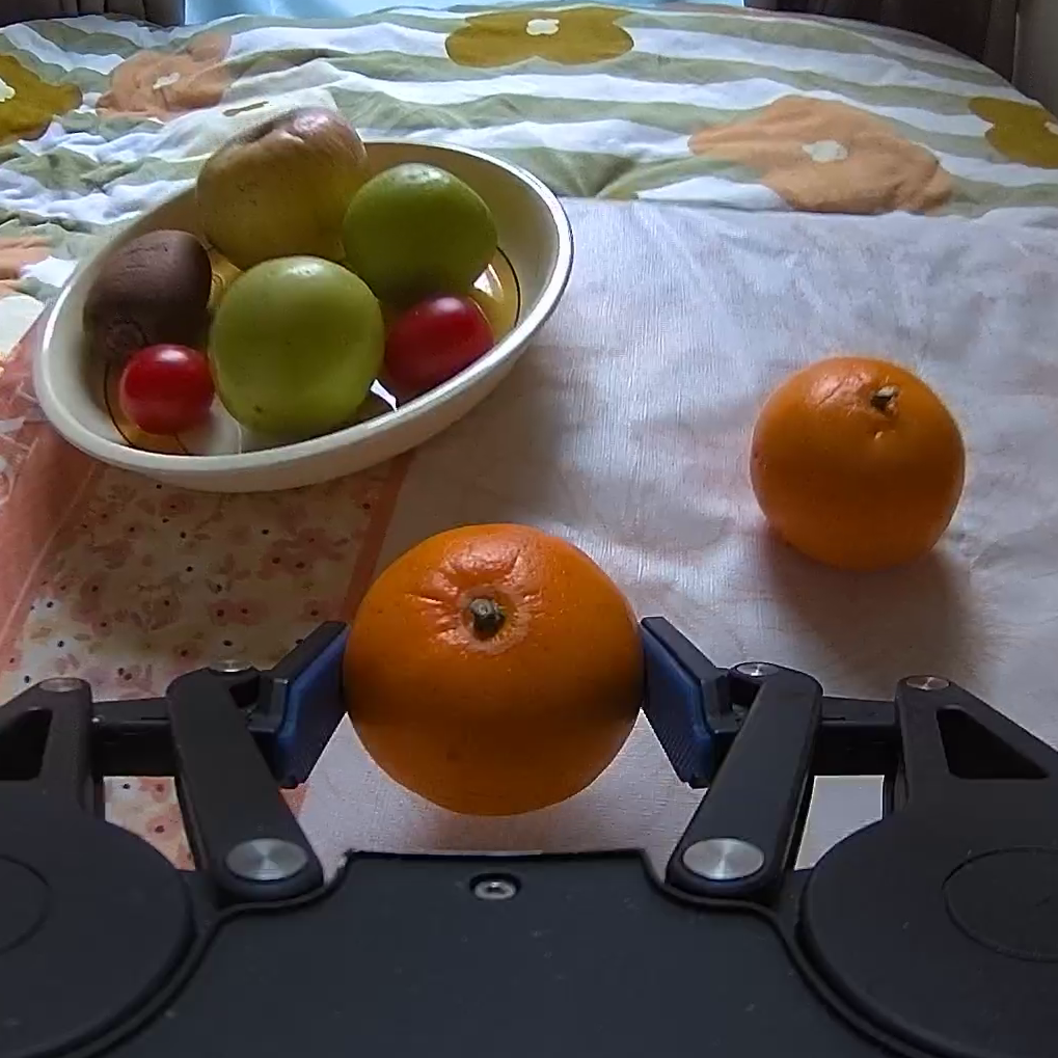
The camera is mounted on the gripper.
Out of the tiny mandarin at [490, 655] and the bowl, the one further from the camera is the bowl.
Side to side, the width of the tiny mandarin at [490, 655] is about 52 mm.
